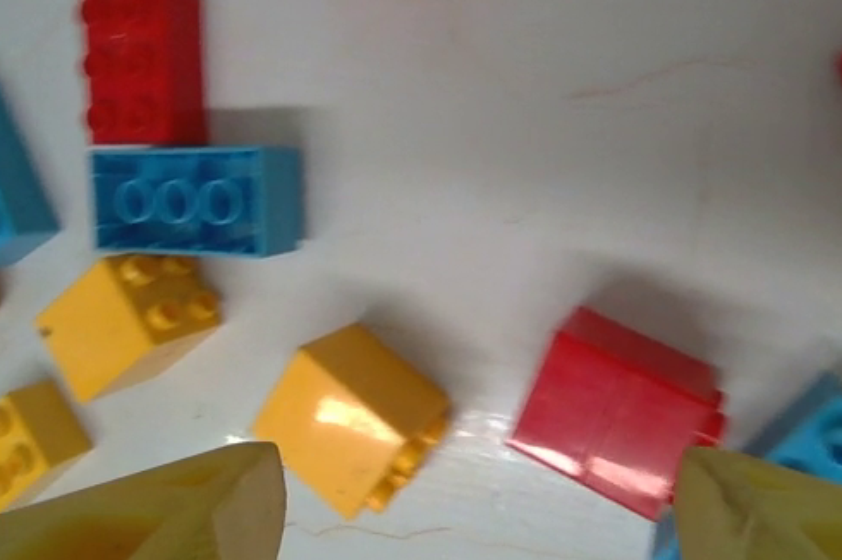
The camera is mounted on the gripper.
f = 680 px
- Relative to the TCP, is the tipped red brick @ x=617, y=409 off to the right?
- yes
- From the fingertips, how far forward (along the gripper axis) is the tipped red brick @ x=617, y=409? In cm, please. A rough figure will do.
- about 5 cm
